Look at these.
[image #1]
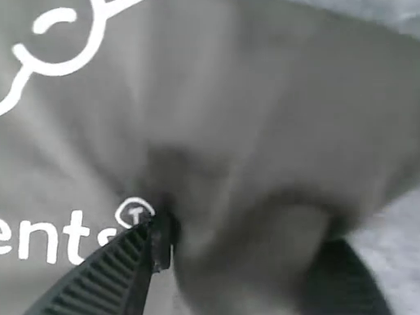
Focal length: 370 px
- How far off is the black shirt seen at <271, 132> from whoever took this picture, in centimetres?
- It's roughly 11.1 centimetres from the lens.
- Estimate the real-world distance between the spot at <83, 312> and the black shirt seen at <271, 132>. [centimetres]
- The distance is about 7.0 centimetres.
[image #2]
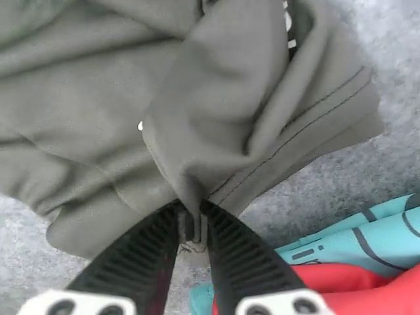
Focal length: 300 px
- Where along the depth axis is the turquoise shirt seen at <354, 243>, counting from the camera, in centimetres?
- Roughly 15.3 centimetres from the viewpoint.
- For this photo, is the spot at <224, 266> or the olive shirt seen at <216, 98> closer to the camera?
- Pretty sure it's the spot at <224, 266>.
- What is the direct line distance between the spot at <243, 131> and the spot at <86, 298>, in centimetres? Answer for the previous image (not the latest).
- 6.3 centimetres or so.
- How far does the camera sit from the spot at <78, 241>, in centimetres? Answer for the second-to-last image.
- Roughly 13.4 centimetres from the viewpoint.
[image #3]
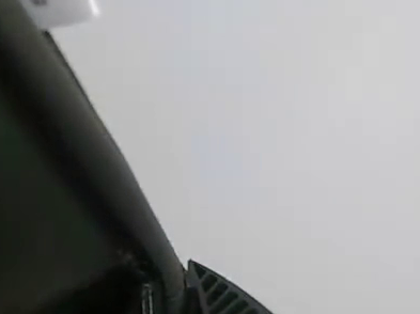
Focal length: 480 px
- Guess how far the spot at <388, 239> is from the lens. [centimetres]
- It's 32.2 centimetres away.
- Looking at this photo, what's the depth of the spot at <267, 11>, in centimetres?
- It's roughly 28.1 centimetres from the lens.
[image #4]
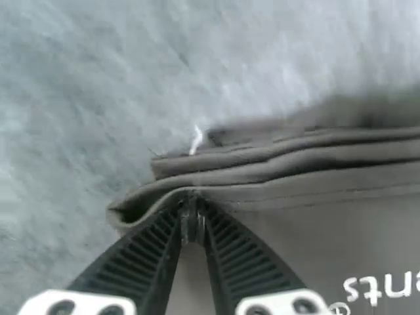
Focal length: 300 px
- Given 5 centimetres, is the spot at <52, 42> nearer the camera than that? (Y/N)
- N
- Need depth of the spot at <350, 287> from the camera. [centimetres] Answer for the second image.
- It's roughly 15.3 centimetres from the lens.
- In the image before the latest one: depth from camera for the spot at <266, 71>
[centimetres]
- It's about 29.8 centimetres away.
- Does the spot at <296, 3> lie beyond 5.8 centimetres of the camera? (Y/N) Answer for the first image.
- Y
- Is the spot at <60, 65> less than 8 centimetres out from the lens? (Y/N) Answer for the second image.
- N
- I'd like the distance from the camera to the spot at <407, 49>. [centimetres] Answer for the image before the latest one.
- 27.5 centimetres, roughly.
